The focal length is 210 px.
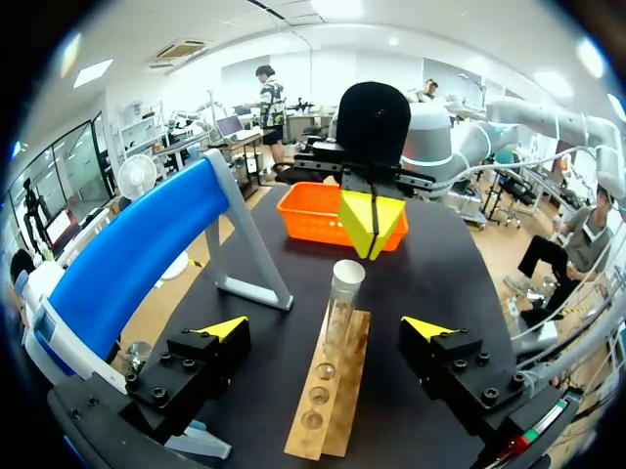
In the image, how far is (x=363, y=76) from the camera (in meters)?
3.563

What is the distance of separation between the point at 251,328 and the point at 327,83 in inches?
208.43

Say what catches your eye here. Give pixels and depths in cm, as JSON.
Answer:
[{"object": "wooden rack", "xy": [329, 396], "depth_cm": 17.6}]

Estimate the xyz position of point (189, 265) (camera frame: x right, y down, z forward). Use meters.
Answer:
(-1.158, 0.180, 1.528)

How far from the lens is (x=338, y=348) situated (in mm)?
219

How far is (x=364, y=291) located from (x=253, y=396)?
272 mm

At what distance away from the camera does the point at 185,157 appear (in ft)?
10.376

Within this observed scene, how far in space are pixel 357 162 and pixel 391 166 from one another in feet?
0.106

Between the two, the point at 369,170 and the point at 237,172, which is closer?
the point at 369,170

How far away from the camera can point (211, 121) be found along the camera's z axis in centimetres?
219.5

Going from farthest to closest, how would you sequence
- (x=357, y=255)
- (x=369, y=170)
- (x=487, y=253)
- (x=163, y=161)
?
(x=163, y=161), (x=487, y=253), (x=357, y=255), (x=369, y=170)

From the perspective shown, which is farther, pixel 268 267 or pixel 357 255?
pixel 357 255

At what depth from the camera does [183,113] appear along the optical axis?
1709mm

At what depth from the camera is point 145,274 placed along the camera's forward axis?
0.128 m

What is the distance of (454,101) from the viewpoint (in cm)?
102.4

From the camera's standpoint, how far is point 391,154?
17.9 centimetres

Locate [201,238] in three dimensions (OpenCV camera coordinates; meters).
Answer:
(-1.175, -0.054, 1.757)

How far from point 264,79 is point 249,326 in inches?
100.91
